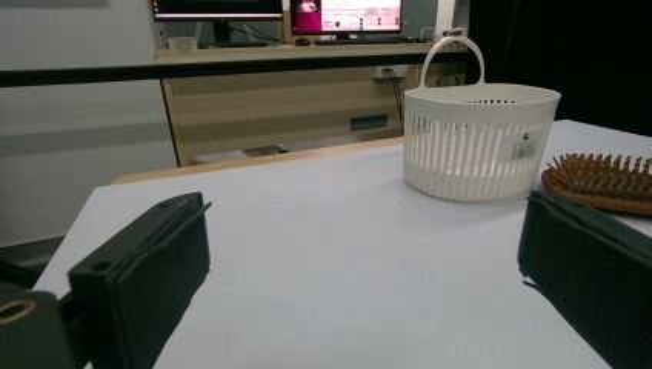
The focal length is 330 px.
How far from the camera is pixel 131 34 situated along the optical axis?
1164mm

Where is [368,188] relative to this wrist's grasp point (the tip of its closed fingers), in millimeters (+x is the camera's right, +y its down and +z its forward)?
(38, -3, 266)

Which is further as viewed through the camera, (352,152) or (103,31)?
(103,31)

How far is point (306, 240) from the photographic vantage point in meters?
0.285

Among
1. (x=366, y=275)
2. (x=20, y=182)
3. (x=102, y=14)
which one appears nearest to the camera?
(x=366, y=275)

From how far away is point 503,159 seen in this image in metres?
0.318

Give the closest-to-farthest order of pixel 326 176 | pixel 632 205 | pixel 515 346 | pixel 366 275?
pixel 515 346
pixel 366 275
pixel 632 205
pixel 326 176

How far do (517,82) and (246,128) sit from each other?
1.190 meters

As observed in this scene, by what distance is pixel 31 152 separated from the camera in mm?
1186

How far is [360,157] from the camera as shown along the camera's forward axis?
18.91 inches

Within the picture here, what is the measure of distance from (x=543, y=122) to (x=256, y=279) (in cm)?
29.7

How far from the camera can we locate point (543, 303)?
211mm

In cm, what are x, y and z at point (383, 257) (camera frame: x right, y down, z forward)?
(4.4, 5.7, 26.0)

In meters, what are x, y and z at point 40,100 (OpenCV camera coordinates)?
(-0.984, -0.289, 1.138)

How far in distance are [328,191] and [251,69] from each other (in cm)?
84.2

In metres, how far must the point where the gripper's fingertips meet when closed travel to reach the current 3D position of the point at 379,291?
0.131

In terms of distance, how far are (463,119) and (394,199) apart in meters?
0.105

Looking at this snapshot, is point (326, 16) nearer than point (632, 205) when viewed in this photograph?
No

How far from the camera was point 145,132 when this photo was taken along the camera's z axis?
129.9 cm

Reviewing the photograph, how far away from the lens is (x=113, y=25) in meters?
1.135

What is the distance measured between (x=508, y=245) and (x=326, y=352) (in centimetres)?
17.8

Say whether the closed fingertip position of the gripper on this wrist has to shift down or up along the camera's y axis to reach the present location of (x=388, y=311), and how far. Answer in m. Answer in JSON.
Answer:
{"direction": "down", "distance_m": 0.072}

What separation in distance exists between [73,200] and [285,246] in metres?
1.403

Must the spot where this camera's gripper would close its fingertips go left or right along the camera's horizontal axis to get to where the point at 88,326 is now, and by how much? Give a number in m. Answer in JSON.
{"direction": "left", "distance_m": 0.051}

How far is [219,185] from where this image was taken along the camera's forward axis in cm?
39.6

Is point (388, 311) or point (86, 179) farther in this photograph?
point (86, 179)

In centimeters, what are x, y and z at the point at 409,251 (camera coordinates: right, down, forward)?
(6.6, 5.3, 26.6)
